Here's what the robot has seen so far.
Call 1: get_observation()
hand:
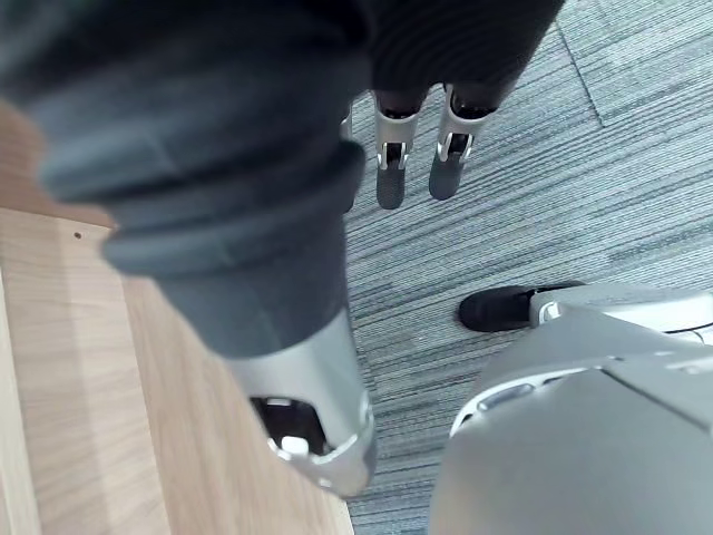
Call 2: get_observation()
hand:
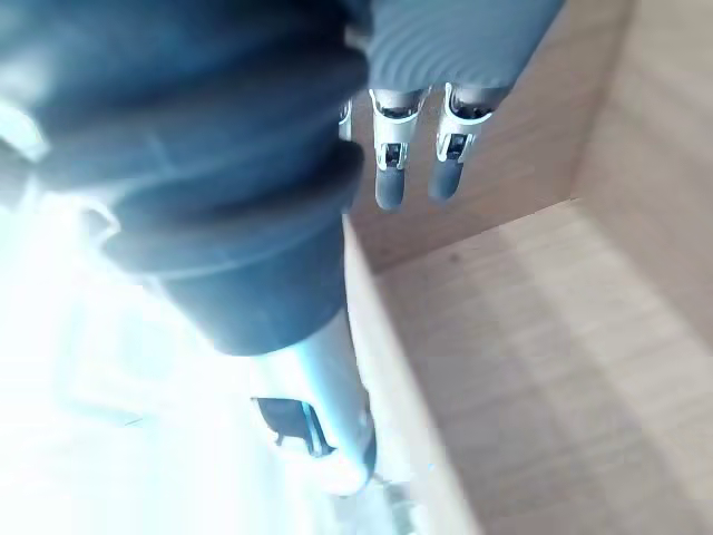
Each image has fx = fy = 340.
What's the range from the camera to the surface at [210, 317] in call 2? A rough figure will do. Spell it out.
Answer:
Eight centimetres
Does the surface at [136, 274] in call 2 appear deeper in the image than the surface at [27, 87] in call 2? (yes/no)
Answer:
Yes
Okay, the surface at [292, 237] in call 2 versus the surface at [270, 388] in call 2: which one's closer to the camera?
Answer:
The surface at [292, 237] in call 2
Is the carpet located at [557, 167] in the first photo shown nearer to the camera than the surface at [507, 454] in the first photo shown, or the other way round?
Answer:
The surface at [507, 454] in the first photo shown
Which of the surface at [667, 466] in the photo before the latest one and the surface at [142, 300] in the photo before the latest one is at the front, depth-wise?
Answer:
The surface at [667, 466] in the photo before the latest one
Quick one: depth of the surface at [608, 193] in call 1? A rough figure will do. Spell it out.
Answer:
Fifty centimetres
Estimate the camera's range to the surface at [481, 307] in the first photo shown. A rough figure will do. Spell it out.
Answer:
Fifty-four centimetres
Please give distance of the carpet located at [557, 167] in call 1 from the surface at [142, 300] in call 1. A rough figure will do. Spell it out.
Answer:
Eighty-two centimetres
